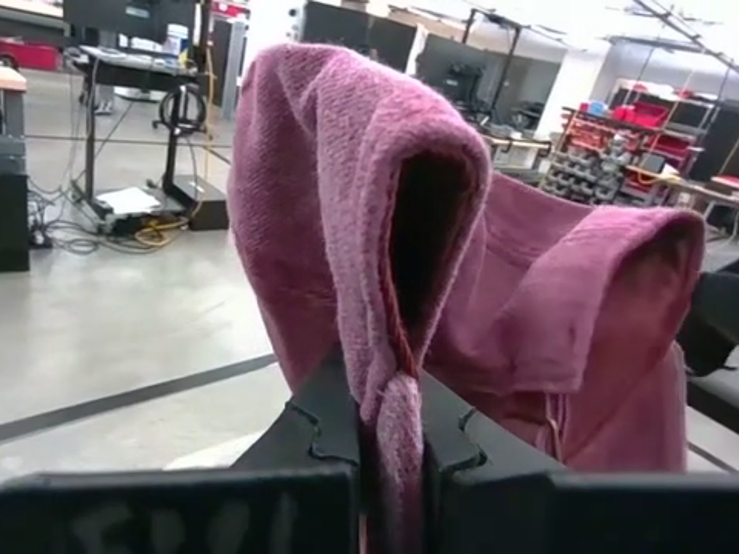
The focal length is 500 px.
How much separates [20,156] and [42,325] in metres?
0.920

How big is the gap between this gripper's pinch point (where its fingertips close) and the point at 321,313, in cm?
3.1

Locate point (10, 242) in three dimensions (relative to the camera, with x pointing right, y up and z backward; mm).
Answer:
(-1708, 165, -2213)

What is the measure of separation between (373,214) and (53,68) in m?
6.078

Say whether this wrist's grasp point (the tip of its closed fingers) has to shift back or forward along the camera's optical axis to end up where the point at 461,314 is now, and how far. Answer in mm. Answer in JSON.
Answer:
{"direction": "forward", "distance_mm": 63}

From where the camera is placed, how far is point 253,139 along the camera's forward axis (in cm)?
12.4

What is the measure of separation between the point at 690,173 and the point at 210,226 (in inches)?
161.10

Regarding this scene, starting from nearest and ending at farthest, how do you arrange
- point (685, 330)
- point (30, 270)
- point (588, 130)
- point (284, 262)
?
point (284, 262) → point (685, 330) → point (30, 270) → point (588, 130)

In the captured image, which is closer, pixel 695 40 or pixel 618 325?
pixel 618 325

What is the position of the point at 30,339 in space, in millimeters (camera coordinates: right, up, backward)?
(-1385, -255, -1906)

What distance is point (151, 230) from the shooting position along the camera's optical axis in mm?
3145

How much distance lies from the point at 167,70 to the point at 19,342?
1.689 m

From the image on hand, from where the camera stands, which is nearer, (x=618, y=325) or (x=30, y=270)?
(x=618, y=325)

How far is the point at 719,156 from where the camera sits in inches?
178.39

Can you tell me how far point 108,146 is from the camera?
4.150 m

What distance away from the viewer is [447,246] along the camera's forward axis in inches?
3.36

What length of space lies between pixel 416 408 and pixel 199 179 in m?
3.890

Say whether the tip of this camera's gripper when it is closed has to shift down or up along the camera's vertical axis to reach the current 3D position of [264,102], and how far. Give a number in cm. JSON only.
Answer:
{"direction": "up", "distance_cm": 6.3}

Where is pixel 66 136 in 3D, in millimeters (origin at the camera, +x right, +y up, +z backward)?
(-2466, 1150, -3850)

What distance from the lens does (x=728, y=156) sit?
451.4cm

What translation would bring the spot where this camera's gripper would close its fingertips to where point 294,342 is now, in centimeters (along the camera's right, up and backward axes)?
(-2.1, 0.2, -2.7)

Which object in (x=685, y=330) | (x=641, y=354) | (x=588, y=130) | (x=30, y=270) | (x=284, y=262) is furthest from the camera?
(x=588, y=130)

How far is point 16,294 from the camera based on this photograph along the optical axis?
2.136m

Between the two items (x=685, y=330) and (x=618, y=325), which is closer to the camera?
(x=618, y=325)

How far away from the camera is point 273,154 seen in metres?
0.123

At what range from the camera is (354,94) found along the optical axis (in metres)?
0.091

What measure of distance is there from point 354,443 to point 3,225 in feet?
8.917
